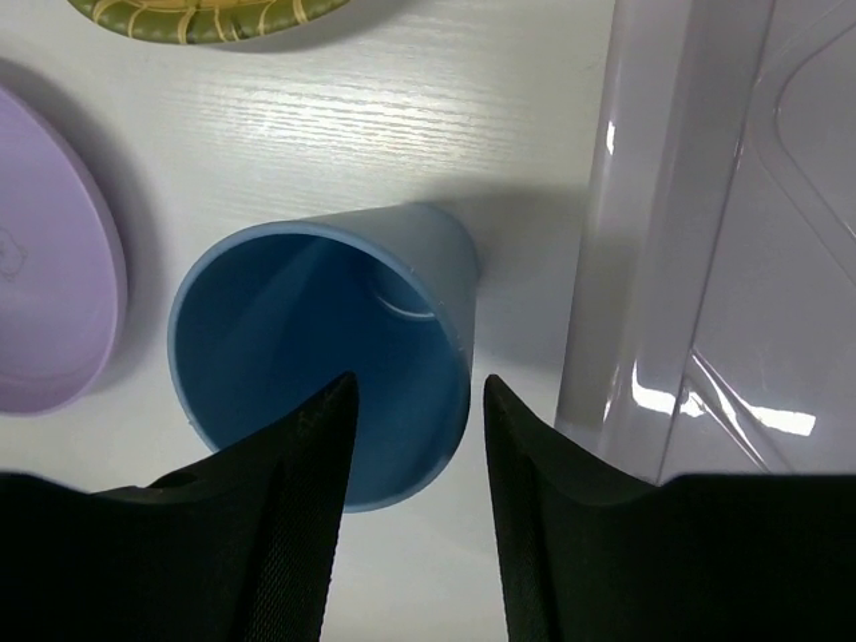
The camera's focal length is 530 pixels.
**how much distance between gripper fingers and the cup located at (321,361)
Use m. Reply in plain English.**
The cup located at (321,361) is located 0.070 meters from the end effector's fingertips.

